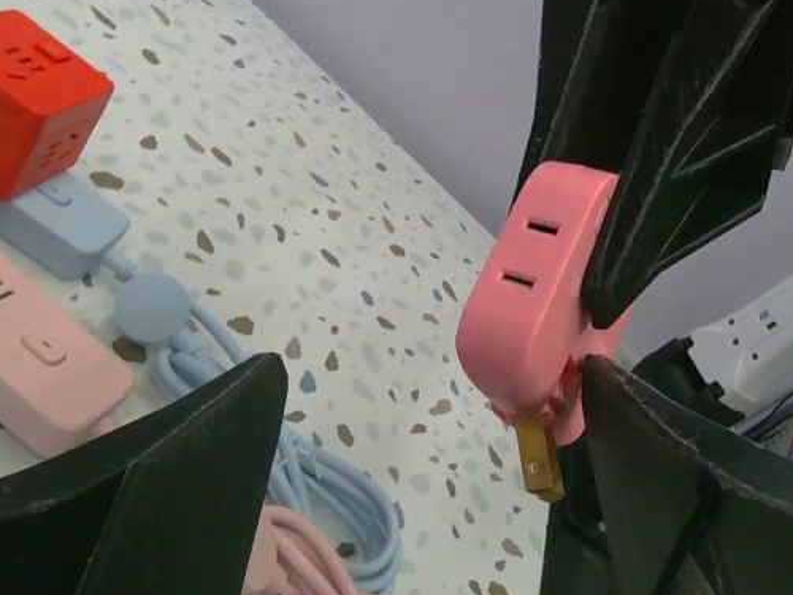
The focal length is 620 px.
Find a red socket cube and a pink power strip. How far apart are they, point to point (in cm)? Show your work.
Red socket cube: pixel (19, 92), depth ≈ 27.4 cm
Pink power strip: pixel (11, 338), depth ≈ 26.0 cm
Gap across the image ≈ 10.9 cm
Depth gap = 27.4 − 26.0 = 1.4 cm
Straight-line distance = √(gap across the image² + depth gap²) = √(10.9² + 1.4²) = 11.0 cm
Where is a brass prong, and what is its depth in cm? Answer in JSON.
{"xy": [543, 457], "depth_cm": 13.9}
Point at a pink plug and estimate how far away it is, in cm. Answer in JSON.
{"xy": [543, 308], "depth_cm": 12.2}
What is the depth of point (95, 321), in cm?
32.7
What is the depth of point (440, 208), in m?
0.738
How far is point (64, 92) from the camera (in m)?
0.293
